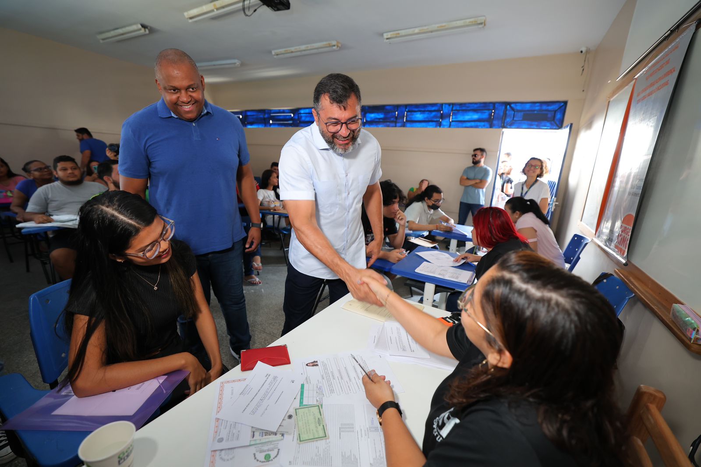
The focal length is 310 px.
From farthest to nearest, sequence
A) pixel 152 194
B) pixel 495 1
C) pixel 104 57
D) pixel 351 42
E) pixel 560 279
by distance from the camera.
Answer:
1. pixel 104 57
2. pixel 351 42
3. pixel 495 1
4. pixel 152 194
5. pixel 560 279

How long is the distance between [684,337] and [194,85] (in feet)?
7.47

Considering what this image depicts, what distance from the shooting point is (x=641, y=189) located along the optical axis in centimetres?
166

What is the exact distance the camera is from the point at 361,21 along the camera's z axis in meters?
4.23

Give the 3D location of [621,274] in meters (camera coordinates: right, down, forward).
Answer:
(1.56, 0.24, 1.76)

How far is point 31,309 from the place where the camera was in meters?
1.09

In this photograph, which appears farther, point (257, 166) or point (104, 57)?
point (257, 166)

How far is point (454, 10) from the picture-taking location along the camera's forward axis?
3758 mm

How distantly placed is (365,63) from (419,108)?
141 cm

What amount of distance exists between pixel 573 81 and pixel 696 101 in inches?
183

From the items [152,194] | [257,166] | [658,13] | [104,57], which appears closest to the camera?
[152,194]

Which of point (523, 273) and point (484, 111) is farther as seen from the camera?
point (484, 111)

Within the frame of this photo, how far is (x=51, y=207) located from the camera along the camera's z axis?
3.20m

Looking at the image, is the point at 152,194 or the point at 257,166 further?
the point at 257,166

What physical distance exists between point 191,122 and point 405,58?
5251 mm

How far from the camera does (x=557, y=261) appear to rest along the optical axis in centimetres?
292

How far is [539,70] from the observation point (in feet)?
16.9

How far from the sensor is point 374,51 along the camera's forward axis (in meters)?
5.39

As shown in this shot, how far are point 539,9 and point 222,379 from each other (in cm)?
485

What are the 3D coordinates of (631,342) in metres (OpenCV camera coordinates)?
(1.53, 0.60, 1.67)

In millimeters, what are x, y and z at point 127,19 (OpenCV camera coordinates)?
(-3357, -3225, 4590)

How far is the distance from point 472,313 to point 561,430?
0.26 meters

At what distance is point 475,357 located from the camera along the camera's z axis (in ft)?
2.75
